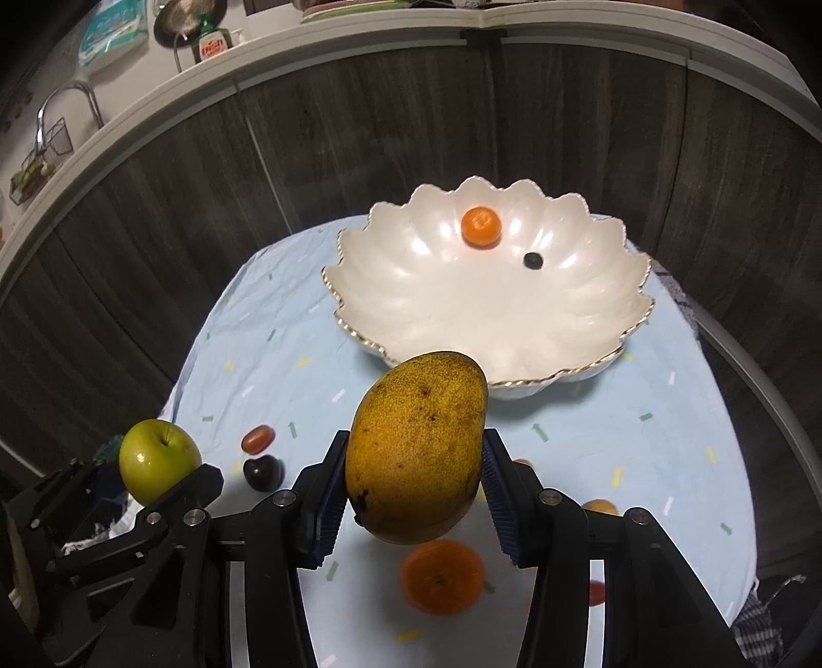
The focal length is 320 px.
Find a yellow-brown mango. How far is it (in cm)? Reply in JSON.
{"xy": [416, 447], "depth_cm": 9.4}
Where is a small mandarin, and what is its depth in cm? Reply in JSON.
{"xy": [481, 226], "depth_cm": 32.1}
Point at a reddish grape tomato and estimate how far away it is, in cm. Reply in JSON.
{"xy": [258, 440], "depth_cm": 22.7}
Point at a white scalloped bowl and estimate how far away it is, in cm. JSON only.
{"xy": [411, 288], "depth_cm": 31.7}
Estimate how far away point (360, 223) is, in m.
0.441
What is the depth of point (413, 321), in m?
0.288
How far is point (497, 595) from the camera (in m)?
0.146
